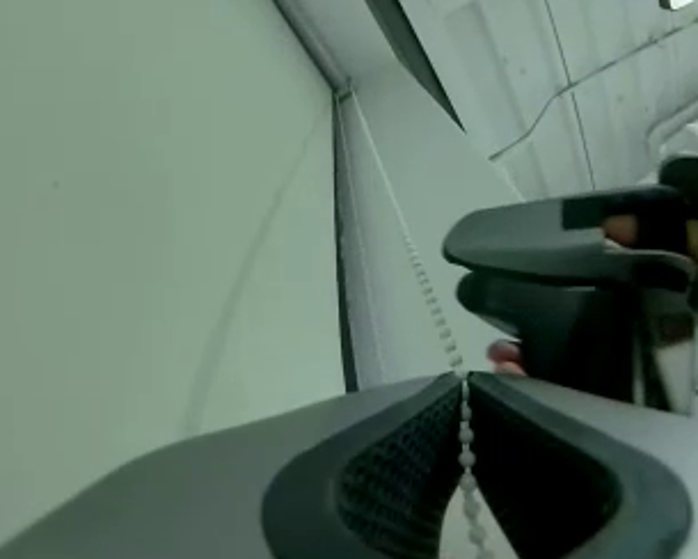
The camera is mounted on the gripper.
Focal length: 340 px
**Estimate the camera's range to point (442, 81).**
approximately 1086 millimeters

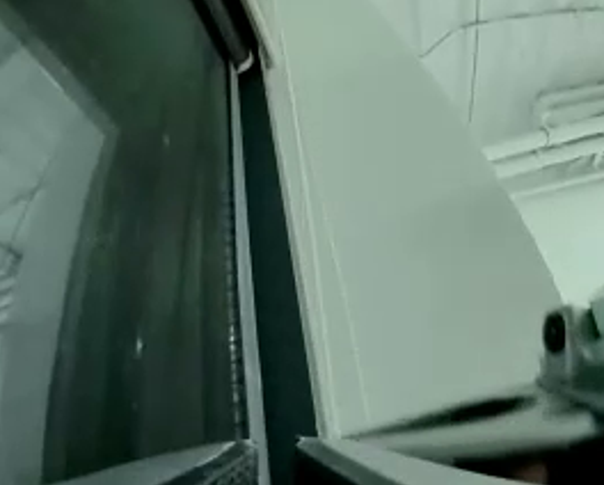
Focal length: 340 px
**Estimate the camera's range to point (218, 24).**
approximately 447 millimeters

